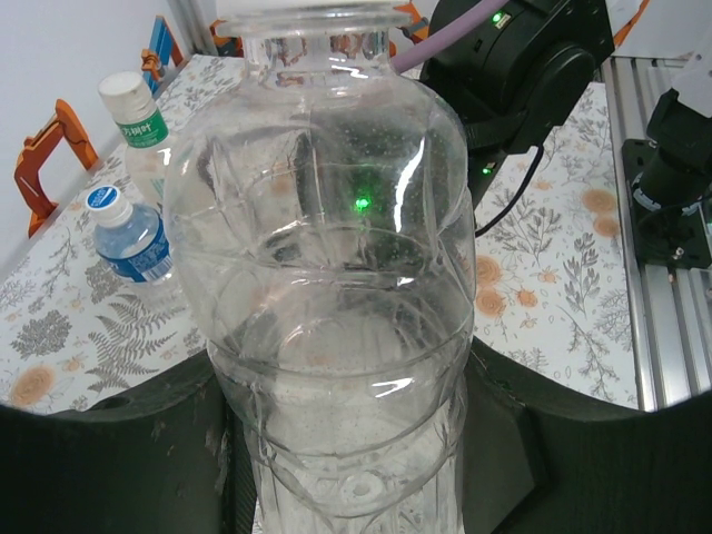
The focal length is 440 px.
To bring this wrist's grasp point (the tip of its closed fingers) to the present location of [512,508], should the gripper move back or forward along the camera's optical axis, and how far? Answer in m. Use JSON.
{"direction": "back", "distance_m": 0.078}

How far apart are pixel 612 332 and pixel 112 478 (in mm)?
469

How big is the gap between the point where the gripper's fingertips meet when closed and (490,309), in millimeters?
333

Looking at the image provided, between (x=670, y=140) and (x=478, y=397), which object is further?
(x=670, y=140)

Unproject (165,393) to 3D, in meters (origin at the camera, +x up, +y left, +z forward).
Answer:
(-0.024, 0.035, 0.082)

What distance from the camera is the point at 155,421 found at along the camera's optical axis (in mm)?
63

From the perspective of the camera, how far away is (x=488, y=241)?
0.499 metres

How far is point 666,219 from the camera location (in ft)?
1.576

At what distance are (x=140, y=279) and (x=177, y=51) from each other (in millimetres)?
603

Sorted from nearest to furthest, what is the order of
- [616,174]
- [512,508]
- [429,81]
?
1. [512,508]
2. [429,81]
3. [616,174]

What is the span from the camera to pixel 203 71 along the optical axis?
2.512 feet

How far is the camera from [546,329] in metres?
0.432

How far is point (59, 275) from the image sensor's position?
0.524m

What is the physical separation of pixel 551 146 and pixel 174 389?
2.014ft

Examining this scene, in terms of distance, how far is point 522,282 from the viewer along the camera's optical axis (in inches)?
18.35

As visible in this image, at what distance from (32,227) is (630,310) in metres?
0.745

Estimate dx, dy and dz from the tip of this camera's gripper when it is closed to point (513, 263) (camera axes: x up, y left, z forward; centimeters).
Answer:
(2.4, -17.7, 33.1)

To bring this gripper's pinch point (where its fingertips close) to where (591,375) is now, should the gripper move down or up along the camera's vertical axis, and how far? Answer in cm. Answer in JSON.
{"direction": "down", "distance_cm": 8.1}

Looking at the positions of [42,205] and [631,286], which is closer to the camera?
[631,286]

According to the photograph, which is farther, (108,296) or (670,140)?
(108,296)

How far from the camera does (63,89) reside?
1.999 feet

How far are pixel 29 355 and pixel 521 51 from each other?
53.5 centimetres

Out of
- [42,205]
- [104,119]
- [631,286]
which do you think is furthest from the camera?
[104,119]

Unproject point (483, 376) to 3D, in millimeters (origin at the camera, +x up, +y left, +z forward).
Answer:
(-22, -27, 90)

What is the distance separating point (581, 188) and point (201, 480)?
0.569 metres

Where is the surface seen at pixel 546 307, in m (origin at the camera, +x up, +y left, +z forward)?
(-0.041, -0.200, 0.446)

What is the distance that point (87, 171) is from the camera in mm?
661
